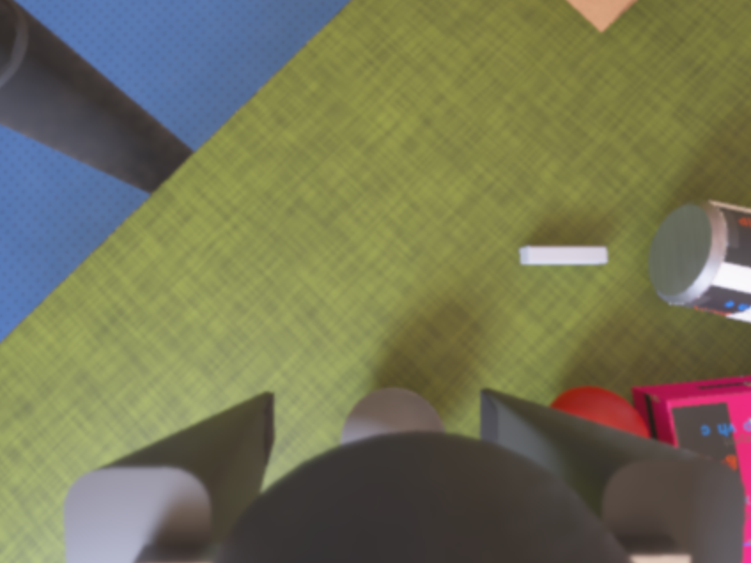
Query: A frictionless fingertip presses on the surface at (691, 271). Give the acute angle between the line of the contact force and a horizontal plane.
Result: roughly 1°
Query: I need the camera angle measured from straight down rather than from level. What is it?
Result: roughly 2°
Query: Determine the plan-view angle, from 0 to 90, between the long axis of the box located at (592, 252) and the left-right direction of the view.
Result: roughly 0°
